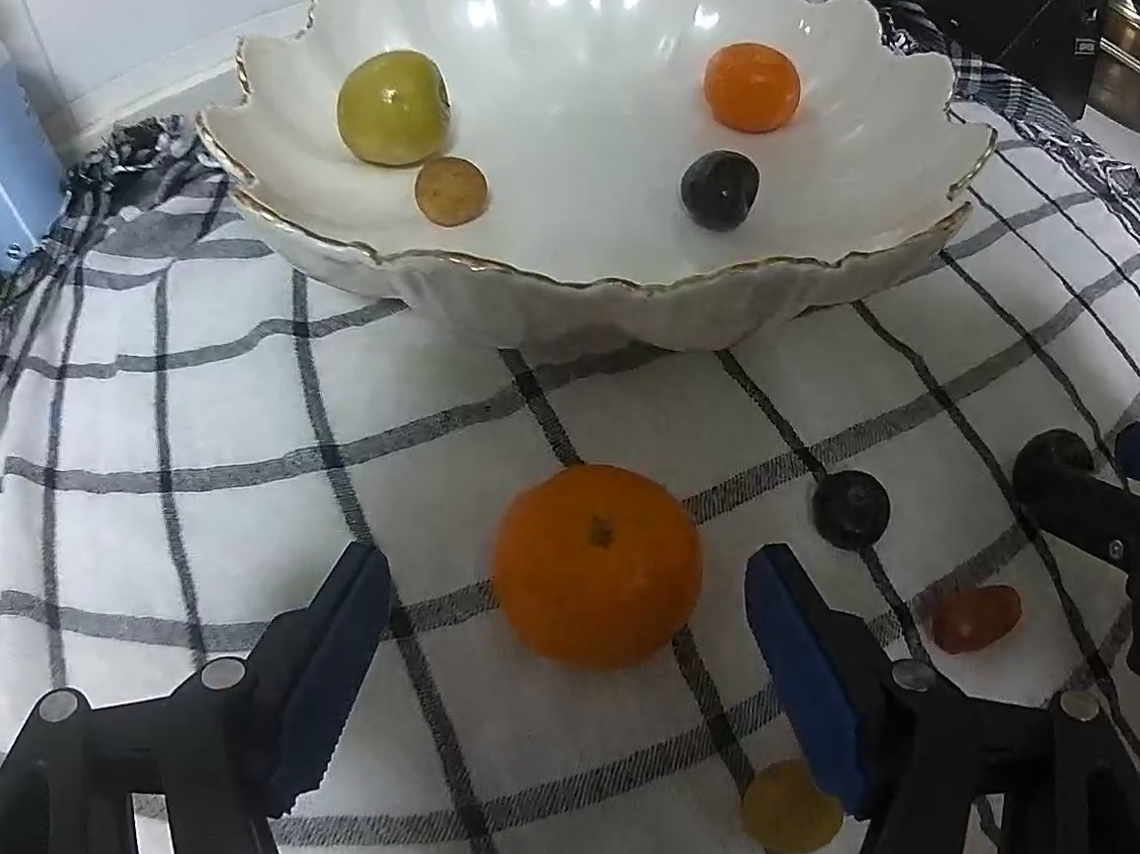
the orange at (x=598, y=555) aperture needed: 45 millimeters.
camera depth of the green fruit at (x=390, y=100): 213 millimeters.
foreground pick, the cloth vs the scalloped bowl: The cloth.
